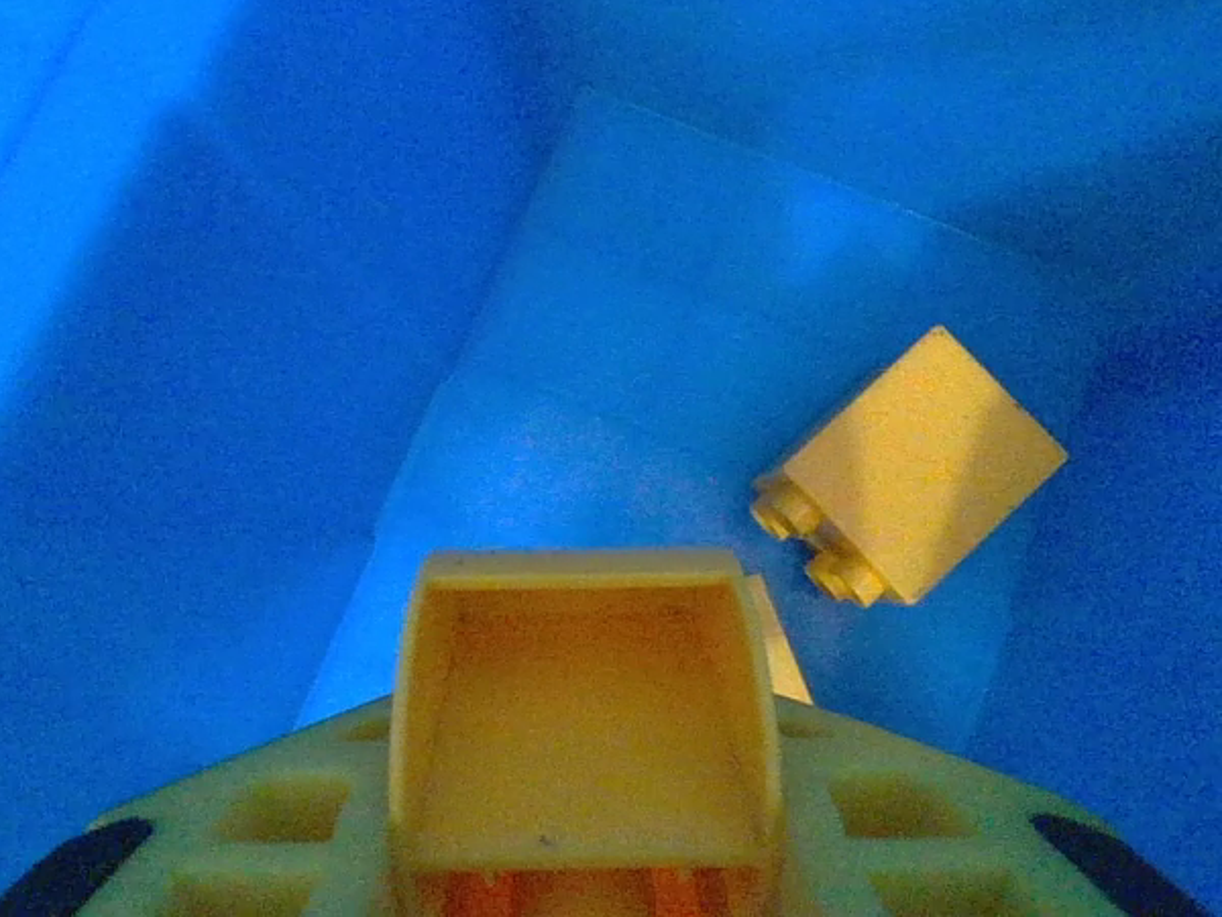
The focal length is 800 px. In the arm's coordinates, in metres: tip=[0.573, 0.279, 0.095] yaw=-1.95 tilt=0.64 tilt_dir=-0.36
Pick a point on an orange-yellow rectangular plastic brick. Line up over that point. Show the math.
Orange-yellow rectangular plastic brick: at (581, 697)
Where the gripper would land: (585, 732)
Offset right in the picture ≈ 0.000 m
Offset up in the picture ≈ 0.005 m
Picture right, in the arm's axes = (cos(yaw), sin(yaw)) = (cos(-1.95), sin(-1.95)) = (-0.370, -0.929)
Picture up, in the arm's axes = (-sin(yaw), cos(yaw)) = (0.929, -0.370)
Move = offset right * picture right + offset up * picture up = 0.000 * (-0.370, -0.929) + 0.005 * (0.929, -0.370) = (0.005, -0.002) m
New position = tip + move = (0.573, 0.279) + (0.005, -0.002) = (0.578, 0.277) m
Distance to move = sqrt(0.005^2 + (-0.002)^2) = 0.005 m
Lined up already (within 0.02 m)? 0.005 < 0.02, so yes
